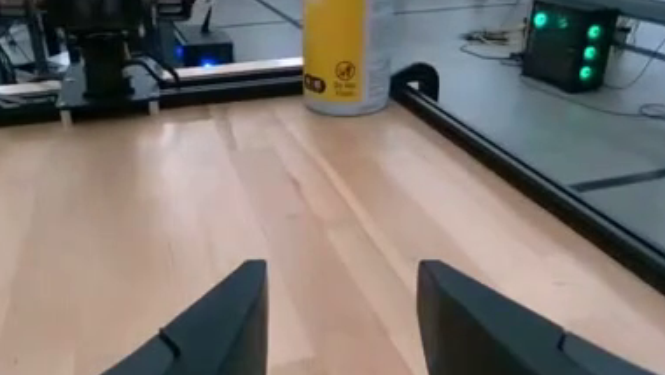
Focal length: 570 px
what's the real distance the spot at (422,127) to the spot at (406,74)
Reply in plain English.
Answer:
Just about 11.3 centimetres.
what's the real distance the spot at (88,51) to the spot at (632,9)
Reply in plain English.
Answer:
Just about 327.8 centimetres.
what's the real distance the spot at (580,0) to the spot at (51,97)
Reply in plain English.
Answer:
Just about 343.7 centimetres.
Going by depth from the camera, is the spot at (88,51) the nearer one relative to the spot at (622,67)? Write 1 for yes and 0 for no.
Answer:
1
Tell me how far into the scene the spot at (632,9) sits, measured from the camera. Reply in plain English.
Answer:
It's roughly 319.8 centimetres from the lens.
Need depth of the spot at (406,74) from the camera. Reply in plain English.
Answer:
I'd estimate 75.6 centimetres.
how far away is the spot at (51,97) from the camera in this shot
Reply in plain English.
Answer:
69.4 centimetres.
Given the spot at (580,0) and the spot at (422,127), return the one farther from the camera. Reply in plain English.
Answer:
I think the spot at (580,0).
